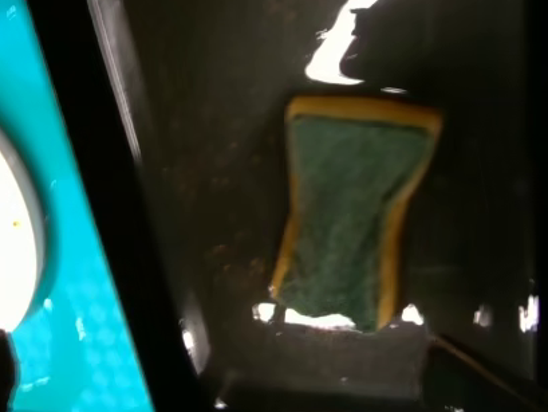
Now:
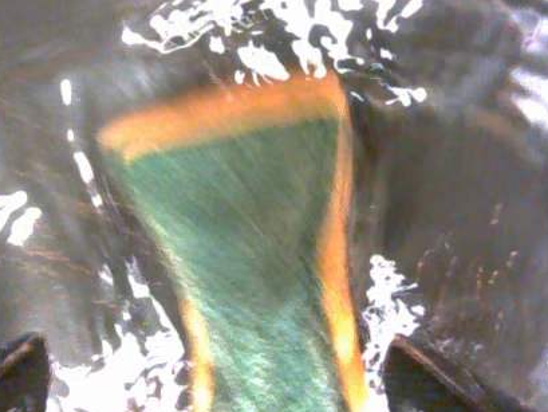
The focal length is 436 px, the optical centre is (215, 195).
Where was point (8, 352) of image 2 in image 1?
on the gripper
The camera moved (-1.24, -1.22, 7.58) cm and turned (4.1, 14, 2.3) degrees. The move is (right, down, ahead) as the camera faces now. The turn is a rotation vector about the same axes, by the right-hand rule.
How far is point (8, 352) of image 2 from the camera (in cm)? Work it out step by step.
Same point in image 1: it moves with the camera, so can't triangulate
Estimated depth ≈ 8.1 cm
